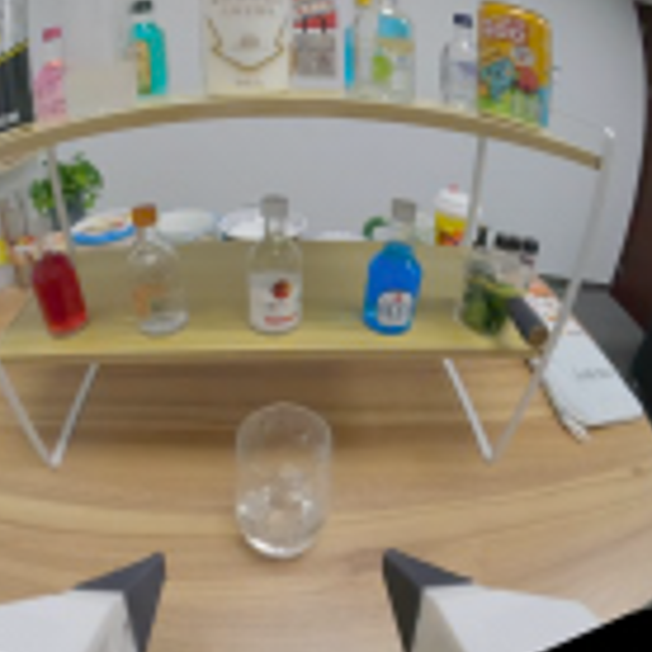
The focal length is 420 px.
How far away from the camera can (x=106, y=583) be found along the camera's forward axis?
8.3 centimetres

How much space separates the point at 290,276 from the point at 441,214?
1.741 ft

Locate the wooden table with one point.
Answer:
(517,517)

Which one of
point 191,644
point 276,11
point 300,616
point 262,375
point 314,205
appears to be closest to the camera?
point 276,11

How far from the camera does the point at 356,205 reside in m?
2.12

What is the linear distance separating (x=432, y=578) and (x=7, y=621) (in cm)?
10.9

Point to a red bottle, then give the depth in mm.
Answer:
(59, 285), 262 mm

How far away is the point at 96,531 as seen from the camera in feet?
0.99

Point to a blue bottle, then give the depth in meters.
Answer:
(394,281), 0.288 meters

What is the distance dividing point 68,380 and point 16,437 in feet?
0.36

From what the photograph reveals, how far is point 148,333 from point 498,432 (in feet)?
1.29

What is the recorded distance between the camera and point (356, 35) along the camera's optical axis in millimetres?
202

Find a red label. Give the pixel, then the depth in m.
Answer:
[276, 271], 0.273 m

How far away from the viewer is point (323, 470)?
0.808 ft

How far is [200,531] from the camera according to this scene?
321 millimetres

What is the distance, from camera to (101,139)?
5.593ft

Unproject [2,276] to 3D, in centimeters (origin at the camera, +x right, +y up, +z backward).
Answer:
(-63.0, 11.6, -63.0)

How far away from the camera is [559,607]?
0.07 metres

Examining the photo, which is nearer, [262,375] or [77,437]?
[77,437]

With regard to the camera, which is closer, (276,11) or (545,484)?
(276,11)

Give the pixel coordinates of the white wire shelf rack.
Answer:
[54,408]

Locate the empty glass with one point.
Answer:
[281,479]

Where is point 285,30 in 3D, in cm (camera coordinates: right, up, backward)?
(-1.5, 17.2, -19.2)
